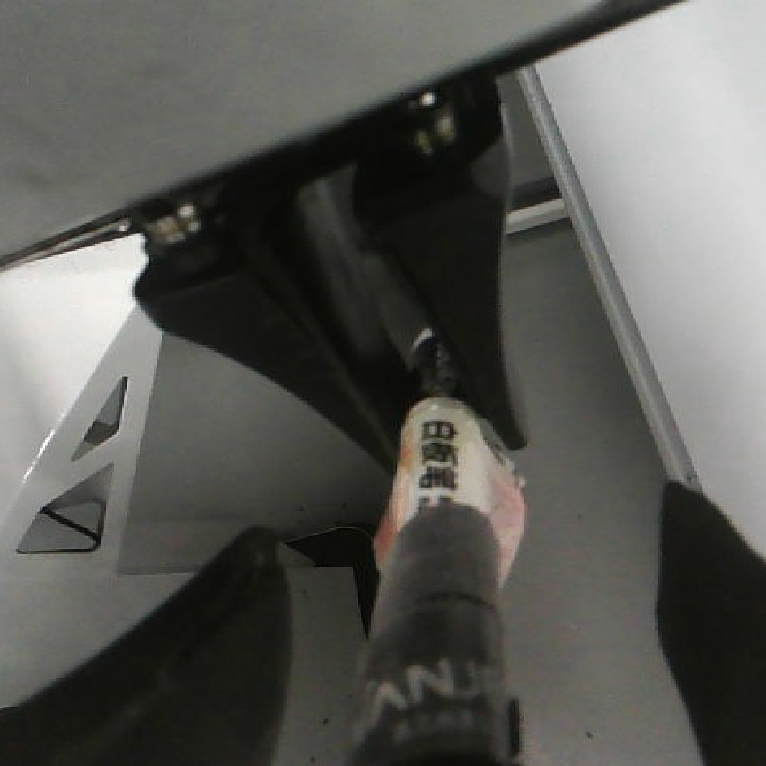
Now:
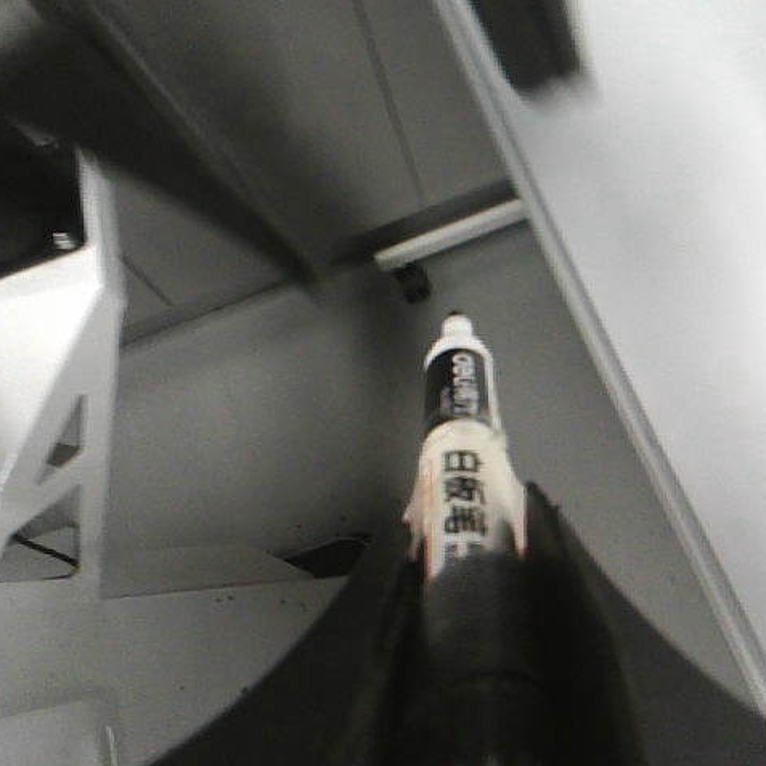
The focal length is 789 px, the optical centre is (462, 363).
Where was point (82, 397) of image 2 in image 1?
[123, 379]
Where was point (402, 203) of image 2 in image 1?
hidden
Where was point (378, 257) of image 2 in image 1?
hidden
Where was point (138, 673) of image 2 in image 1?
hidden
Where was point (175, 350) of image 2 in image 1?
hidden
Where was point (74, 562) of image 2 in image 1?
[96, 537]
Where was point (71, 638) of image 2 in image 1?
[86, 612]
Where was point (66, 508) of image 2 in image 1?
[96, 485]
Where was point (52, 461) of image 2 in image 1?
[87, 439]
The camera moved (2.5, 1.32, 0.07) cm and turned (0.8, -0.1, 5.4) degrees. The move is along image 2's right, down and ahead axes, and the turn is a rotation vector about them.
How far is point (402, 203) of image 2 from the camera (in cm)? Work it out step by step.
Same point in image 1: hidden, so can't triangulate
Estimated depth: about 115.9 cm
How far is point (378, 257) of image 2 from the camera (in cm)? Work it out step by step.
Same point in image 1: hidden, so can't triangulate
Estimated depth: about 124.1 cm
